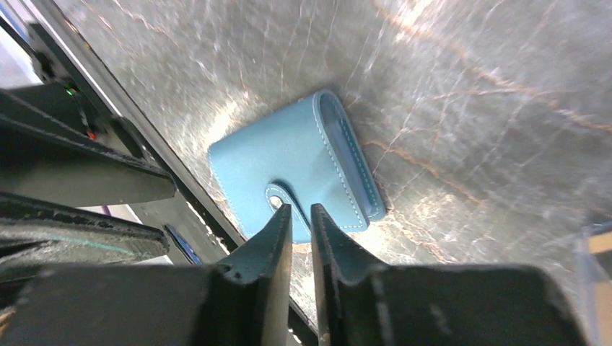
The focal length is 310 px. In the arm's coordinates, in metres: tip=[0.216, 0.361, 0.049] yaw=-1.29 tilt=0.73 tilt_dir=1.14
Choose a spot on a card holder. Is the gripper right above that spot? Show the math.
Card holder: pixel (289, 160)
Going straight down, the gripper lands at: (325, 192)
Gap right in the picture ≈ -0.022 m
Gap up in the picture ≈ 0.013 m
Picture right, in the arm's axes = (cos(yaw), sin(yaw)) = (cos(-1.29), sin(-1.29)) = (0.277, -0.961)
Picture up, in the arm's axes = (-sin(yaw), cos(yaw)) = (0.961, 0.277)
Move = gap right × picture right + gap up × picture up = -0.022 × (0.277, -0.961) + 0.013 × (0.961, 0.277) = (0.006, 0.025) m
New position = tip + move = (0.216, 0.361) + (0.006, 0.025) = (0.222, 0.386) m
Distance to move = √(0.006² + 0.025²) = 0.026 m
Lined up (within 0.02 m)? 0.026 ≥ 0.02, so no
